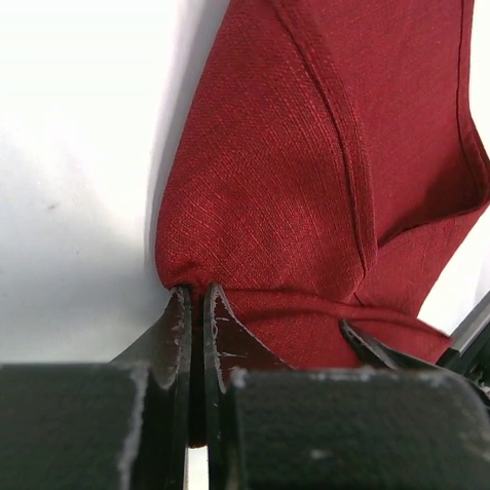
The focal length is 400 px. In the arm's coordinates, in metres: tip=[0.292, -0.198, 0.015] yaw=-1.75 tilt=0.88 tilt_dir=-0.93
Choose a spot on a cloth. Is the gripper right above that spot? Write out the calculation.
Cloth: pixel (331, 179)
Spot straight below the gripper: (180, 285)
Gap right in the picture ≈ 0.069 m
Gap up in the picture ≈ 0.038 m
Picture right, in the arm's axes = (cos(yaw), sin(yaw)) = (cos(-1.75), sin(-1.75)) = (-0.178, -0.984)
Picture up, in the arm's axes = (-sin(yaw), cos(yaw)) = (0.984, -0.178)
Move = gap right · picture right + gap up · picture up = 0.069 · (-0.178, -0.984) + 0.038 · (0.984, -0.178) = (0.025, -0.075) m
New position = tip + move = (0.292, -0.198) + (0.025, -0.075) = (0.317, -0.273) m
Length of the move = √(0.025² + (-0.075)²) = 0.079 m
Lined up (within 0.02 m)? 0.079 ≥ 0.02, so no
